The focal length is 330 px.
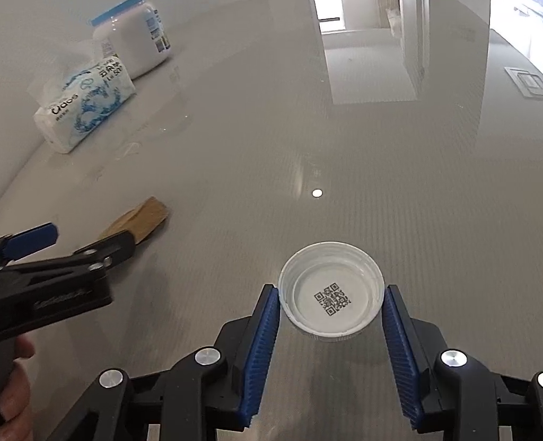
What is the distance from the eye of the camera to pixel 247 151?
0.884 feet

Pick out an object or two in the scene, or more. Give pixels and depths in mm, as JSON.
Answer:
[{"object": "shallow white bottle cap", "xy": [332, 292], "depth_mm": 119}, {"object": "round white jar", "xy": [134, 37], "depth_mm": 490}, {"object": "glossy grey table", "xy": [434, 188], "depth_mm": 187}, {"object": "soft plastic tissue pack", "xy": [84, 106], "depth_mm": 407}]

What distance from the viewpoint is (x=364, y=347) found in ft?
0.46

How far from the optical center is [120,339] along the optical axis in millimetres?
182

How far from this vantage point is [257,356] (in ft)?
0.28

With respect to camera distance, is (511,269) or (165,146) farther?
(165,146)

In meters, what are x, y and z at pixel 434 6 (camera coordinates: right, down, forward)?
(0.290, -0.416, 0.465)

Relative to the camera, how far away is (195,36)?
67.4 cm

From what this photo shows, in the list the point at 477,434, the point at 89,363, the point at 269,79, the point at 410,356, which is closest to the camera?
the point at 477,434

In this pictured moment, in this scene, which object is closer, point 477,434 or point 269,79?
point 477,434

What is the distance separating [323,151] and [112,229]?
0.574 ft

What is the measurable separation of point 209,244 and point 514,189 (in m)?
0.20

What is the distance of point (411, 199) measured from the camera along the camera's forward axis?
7.34 inches

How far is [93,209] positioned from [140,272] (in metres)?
0.12

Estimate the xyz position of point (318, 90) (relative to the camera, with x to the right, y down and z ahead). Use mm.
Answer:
(45, -133, 311)

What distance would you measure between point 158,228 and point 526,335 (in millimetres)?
244

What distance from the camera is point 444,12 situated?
0.43 meters

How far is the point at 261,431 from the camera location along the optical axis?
12.6 cm
